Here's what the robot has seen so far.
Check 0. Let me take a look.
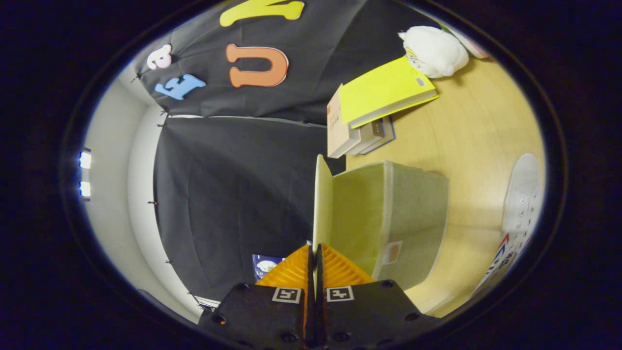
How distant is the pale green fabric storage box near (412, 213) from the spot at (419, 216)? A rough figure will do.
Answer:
A straight line from the spot at (419, 216) to the pale green fabric storage box near (412, 213) would be 2 cm long.
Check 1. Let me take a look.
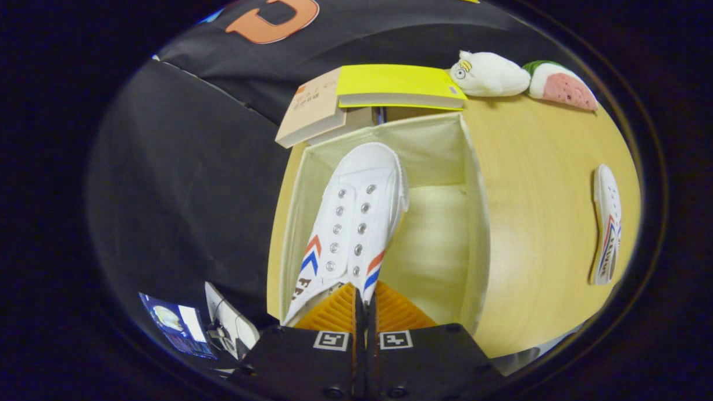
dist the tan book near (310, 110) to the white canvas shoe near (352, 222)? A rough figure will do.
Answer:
The actual distance between the tan book near (310, 110) and the white canvas shoe near (352, 222) is close to 33 cm.
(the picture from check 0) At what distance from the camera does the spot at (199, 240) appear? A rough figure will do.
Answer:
As far as I can tell, the spot at (199, 240) is 81 cm from the camera.
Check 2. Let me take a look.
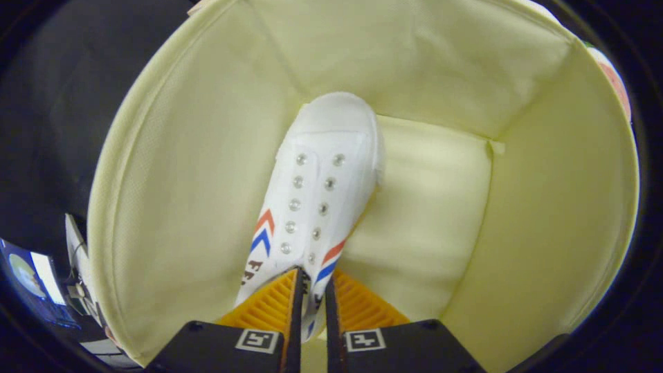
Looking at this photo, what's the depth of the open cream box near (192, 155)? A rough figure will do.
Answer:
The estimated depth of the open cream box near (192, 155) from the camera is 10 cm.
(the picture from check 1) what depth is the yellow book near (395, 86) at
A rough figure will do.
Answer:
The yellow book near (395, 86) has a depth from the camera of 29 cm.
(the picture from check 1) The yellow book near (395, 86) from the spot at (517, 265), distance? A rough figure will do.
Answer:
The distance of the yellow book near (395, 86) from the spot at (517, 265) is about 41 cm.
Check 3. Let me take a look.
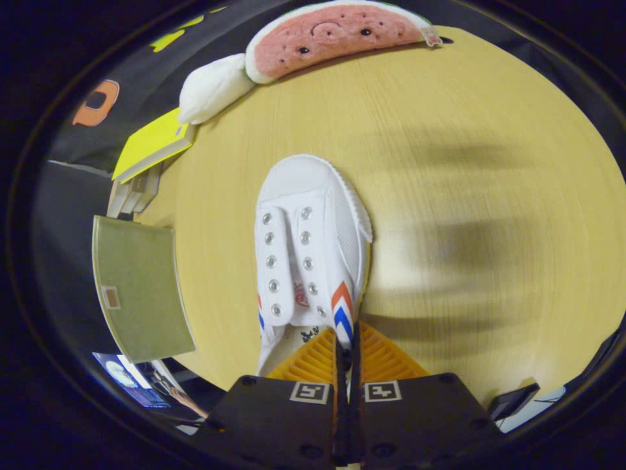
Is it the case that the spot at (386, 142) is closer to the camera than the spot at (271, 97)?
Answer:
yes
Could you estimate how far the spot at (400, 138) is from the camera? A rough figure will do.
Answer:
Measured from the camera, the spot at (400, 138) is 15 cm away.
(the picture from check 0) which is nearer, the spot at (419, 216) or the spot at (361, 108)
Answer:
Of the spot at (419, 216) and the spot at (361, 108), the one in front from the camera's view is the spot at (419, 216).
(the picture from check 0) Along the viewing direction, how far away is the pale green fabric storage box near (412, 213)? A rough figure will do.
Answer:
Relative to the camera, the pale green fabric storage box near (412, 213) sits at a depth of 19 cm.
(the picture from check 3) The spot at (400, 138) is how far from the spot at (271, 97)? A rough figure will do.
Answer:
Going straight from the spot at (271, 97) to the spot at (400, 138) covers 22 cm.
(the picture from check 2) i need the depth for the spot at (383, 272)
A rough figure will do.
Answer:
The range from the camera to the spot at (383, 272) is 18 cm.
